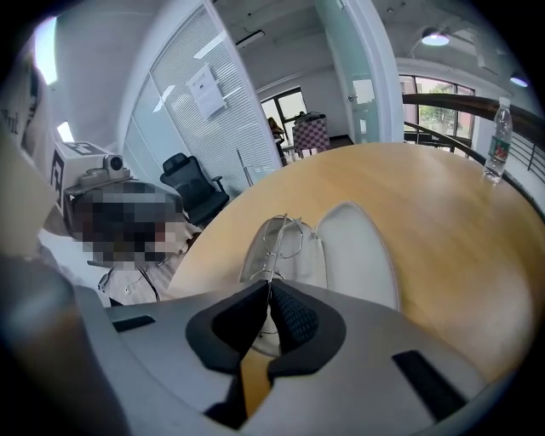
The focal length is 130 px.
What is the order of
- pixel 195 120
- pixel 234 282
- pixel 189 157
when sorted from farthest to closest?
pixel 189 157 > pixel 195 120 > pixel 234 282

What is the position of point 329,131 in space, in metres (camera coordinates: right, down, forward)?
(1.614, -2.429, 3.132)

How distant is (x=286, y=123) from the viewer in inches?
135.90

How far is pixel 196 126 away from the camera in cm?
112.5

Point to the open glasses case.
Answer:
[352, 251]

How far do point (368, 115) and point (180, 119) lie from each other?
1.951 m

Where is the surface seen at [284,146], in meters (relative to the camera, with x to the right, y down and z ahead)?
(0.395, -2.299, 3.900)

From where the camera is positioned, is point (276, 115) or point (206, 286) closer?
point (206, 286)

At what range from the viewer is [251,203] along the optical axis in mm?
360

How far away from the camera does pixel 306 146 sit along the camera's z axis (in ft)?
7.685

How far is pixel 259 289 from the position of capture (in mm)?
92

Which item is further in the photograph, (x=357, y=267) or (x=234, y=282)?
(x=234, y=282)

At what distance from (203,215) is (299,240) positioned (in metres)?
1.311

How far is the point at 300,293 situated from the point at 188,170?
178.8cm

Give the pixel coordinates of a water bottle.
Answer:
[498, 142]

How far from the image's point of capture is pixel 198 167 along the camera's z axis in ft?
4.745

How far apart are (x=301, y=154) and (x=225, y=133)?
6.072 feet

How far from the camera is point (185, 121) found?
3.622 feet
